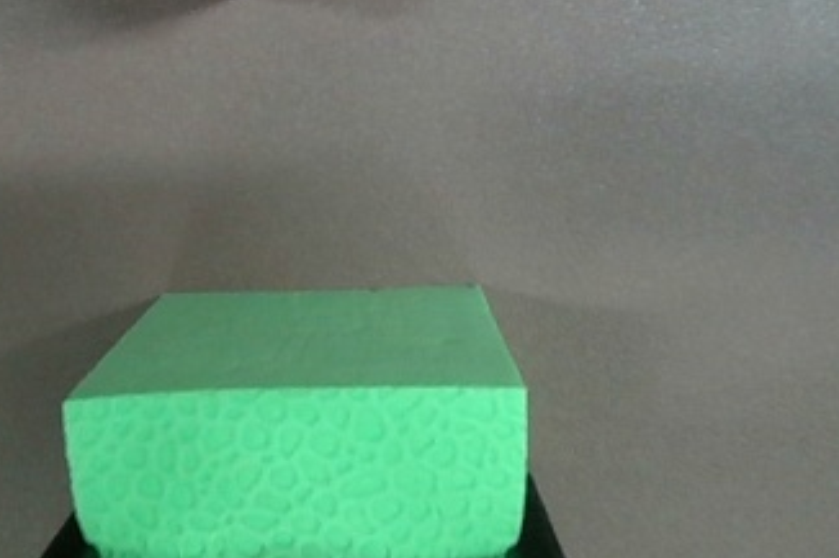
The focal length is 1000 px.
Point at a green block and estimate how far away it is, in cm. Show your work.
Location: (302, 461)
Edges: (83, 528), (518, 528)
Size in pixels = 518 - 83 = 435 px
True size ≈ 5.8 cm
Distance from the camera = focal length · true size / size in pixels = 1000 · 5.8 / 435 = 13.3 cm
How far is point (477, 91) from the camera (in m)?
0.185
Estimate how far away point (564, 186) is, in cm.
18.6
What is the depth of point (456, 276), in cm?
18.8
